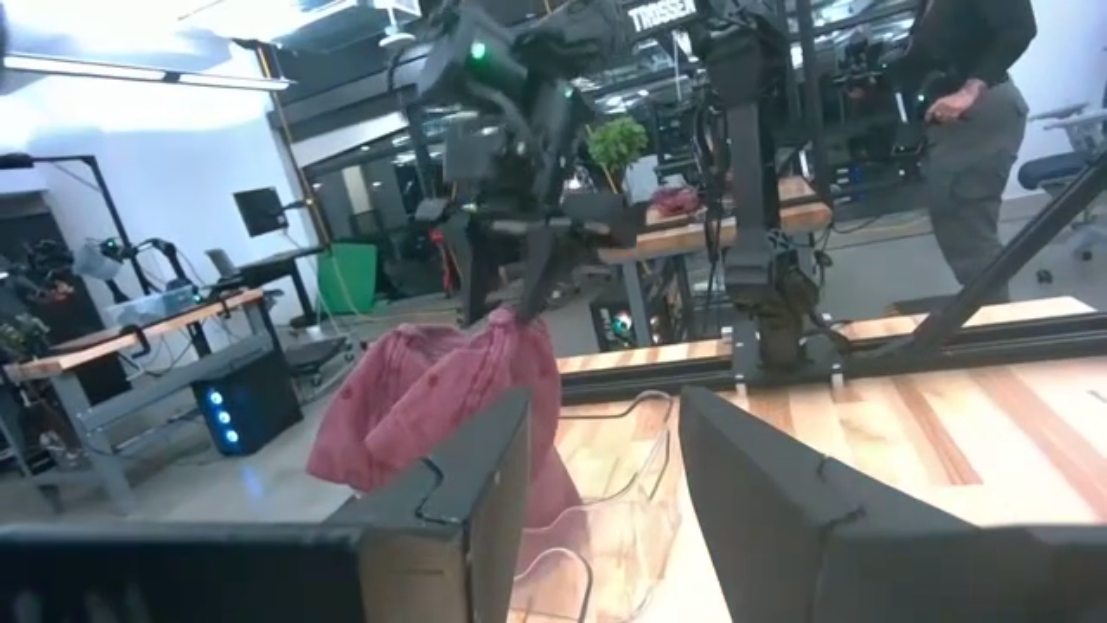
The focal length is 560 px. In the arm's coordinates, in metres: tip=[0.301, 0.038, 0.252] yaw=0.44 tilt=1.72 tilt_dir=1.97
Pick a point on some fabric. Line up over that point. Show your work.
Fabric: pixel (433, 372)
Going straight down, the gripper lands: below the picture
Error right in the picture: about -0.118 m
Error up in the picture: about 0.291 m
Picture right, in the arm's axes = (cos(yaw), sin(yaw)) = (cos(0.44), sin(0.44)) = (0.905, 0.426)
Picture up, in the arm's axes = (-sin(yaw), cos(yaw)) = (-0.426, 0.905)
Move = error right * picture right + error up * picture up = -0.118 * (0.905, 0.426) + 0.291 * (-0.426, 0.905) = (-0.231, 0.213) m
Target = tip + move = (0.301, 0.038) + (-0.231, 0.213) = (0.070, 0.251) m
Length of the move = sqrt((-0.231)^2 + 0.213^2) = 0.314 m
Already lined up (within 0.02 m)? 0.314 >= 0.02, so no
